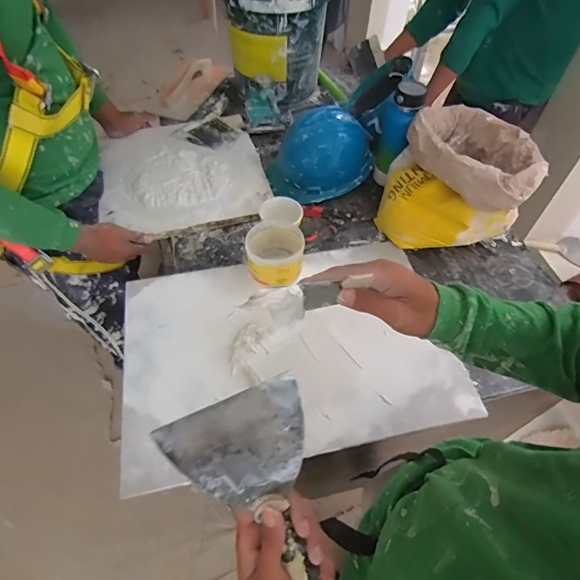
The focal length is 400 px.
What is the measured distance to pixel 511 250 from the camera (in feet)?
2.99

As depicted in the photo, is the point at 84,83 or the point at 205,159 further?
the point at 205,159

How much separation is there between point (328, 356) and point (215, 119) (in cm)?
75.7

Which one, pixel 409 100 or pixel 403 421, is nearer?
pixel 403 421

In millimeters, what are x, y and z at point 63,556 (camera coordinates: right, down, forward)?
(-678, 799, 1213)

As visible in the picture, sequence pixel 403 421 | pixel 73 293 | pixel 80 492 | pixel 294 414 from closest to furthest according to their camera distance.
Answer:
pixel 294 414
pixel 403 421
pixel 73 293
pixel 80 492

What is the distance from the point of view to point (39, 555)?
120.5cm

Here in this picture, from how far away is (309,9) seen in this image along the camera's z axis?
3.393 ft

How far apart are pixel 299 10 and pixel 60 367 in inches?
54.18

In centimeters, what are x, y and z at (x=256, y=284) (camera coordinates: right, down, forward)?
(-7.0, -1.1, 83.9)

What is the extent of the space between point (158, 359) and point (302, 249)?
352 millimetres

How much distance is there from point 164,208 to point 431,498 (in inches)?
31.53

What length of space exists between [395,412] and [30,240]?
711mm

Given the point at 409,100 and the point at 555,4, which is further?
the point at 555,4

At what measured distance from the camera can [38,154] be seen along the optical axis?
752mm

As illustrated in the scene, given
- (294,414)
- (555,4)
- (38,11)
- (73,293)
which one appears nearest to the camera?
(294,414)

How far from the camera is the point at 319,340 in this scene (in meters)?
0.76

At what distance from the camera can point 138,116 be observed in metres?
1.11

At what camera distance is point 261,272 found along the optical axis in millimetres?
800

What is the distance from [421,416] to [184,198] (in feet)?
2.29

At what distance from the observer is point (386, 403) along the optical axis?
2.258 feet

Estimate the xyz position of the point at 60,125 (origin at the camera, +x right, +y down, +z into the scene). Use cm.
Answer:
(-42.7, -30.6, 75.4)

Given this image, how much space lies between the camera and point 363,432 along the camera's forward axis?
0.66 m
